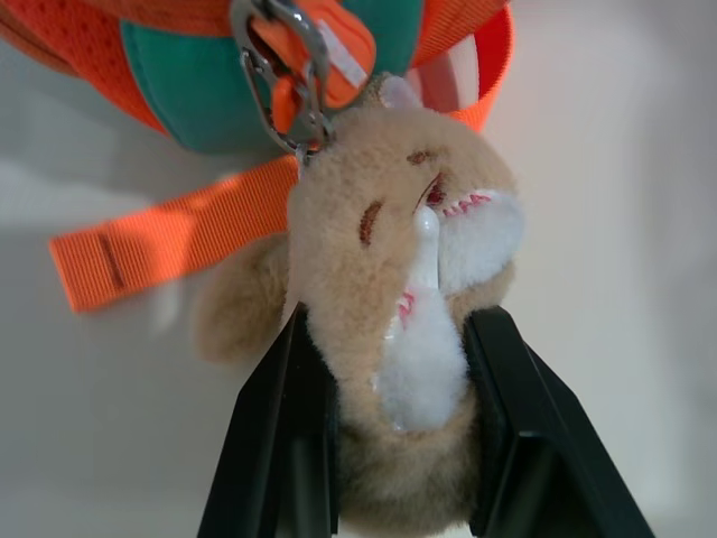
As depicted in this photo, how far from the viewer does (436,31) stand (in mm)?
116

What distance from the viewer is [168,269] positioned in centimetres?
12.6

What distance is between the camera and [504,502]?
2.58 inches

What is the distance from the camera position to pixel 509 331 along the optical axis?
0.074 m

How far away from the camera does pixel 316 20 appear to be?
0.223 ft

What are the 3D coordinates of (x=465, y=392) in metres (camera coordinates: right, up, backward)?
(0.017, -0.019, -0.069)

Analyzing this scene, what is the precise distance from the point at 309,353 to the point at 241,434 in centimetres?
1.5

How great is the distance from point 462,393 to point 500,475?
12mm

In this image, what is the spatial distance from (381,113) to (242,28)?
28 mm

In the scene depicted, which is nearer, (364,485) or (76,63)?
(364,485)

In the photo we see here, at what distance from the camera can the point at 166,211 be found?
0.128m

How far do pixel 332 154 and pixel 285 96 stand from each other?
1.2 centimetres

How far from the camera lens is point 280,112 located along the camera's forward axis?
0.253 feet

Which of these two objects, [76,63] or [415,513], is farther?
[76,63]

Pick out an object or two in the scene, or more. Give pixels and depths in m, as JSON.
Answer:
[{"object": "metal clip", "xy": [280, 84], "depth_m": 0.073}]

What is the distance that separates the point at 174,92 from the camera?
0.094 meters

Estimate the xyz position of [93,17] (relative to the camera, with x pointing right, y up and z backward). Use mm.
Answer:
(-52, 50, -85)
